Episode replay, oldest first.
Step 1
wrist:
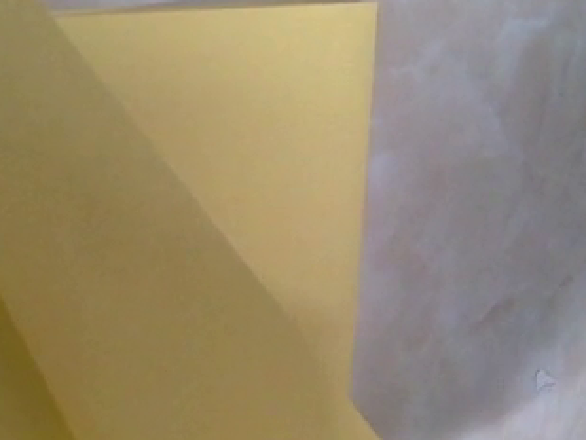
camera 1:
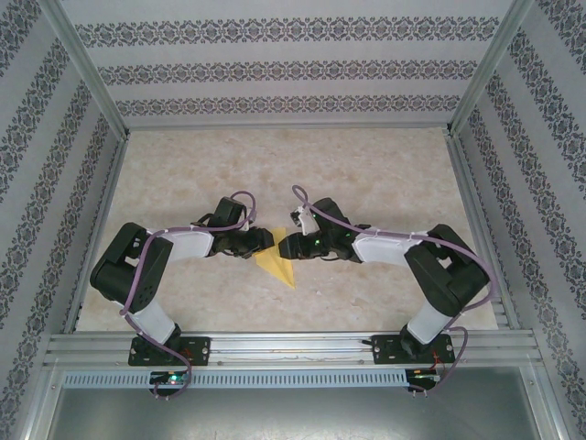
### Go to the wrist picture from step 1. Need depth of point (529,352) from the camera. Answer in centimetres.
The camera is 21.2 cm from point (529,352).

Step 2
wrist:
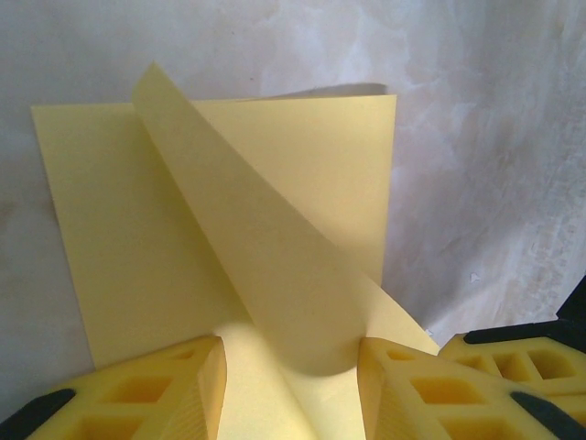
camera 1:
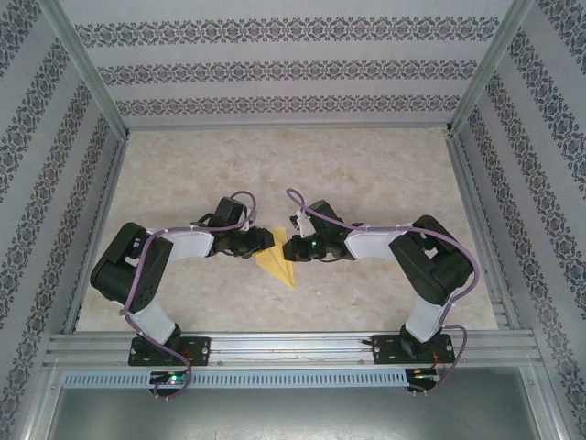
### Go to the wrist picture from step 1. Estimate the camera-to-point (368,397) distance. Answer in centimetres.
It's 14.9 cm away.

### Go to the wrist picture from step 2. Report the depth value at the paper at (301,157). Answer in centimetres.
9.7 cm or so.

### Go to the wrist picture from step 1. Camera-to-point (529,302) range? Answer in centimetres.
Somewhere near 20.4 cm.

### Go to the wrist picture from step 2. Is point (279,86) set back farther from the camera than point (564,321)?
No.

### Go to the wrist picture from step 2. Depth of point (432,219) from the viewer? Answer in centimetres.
About 15.7 cm from the camera.

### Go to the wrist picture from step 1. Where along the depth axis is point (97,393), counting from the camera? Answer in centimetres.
8.0 cm.

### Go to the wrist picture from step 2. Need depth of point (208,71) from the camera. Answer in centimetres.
Estimated at 7.5 cm.

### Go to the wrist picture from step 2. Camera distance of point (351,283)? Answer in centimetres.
The depth is 9.3 cm.

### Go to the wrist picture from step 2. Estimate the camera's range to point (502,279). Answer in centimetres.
It's roughly 25.2 cm from the lens.

